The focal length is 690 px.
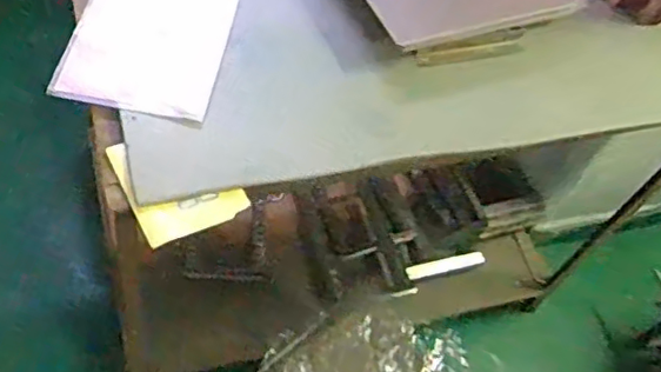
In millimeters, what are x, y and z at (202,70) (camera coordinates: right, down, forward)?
(-186, -169, 976)

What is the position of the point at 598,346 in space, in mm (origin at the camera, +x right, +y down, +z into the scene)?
(695, 420, 1990)

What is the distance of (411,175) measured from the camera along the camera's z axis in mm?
1771

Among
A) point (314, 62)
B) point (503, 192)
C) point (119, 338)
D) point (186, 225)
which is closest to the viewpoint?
point (186, 225)

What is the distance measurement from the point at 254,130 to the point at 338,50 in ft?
0.665

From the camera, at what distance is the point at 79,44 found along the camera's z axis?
0.955m

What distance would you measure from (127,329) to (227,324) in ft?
0.629

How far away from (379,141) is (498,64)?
30.6 cm

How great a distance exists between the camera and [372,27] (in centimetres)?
109.7

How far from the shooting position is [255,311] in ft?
4.219

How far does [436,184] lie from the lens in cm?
175.6

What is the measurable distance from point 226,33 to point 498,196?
0.926 m

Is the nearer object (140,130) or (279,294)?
(140,130)

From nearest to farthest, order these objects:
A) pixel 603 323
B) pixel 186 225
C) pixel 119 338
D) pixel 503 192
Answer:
pixel 186 225 < pixel 119 338 < pixel 503 192 < pixel 603 323

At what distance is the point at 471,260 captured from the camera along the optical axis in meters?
1.869

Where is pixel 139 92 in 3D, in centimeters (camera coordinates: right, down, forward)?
(-27.0, -13.2, 93.8)

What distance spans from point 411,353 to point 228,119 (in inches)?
22.49

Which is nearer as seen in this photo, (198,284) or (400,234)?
(198,284)

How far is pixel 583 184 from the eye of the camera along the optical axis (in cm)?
172.4

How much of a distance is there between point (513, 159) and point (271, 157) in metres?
0.910

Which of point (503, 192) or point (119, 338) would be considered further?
point (503, 192)

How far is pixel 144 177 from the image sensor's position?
86.8 centimetres

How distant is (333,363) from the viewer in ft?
3.935
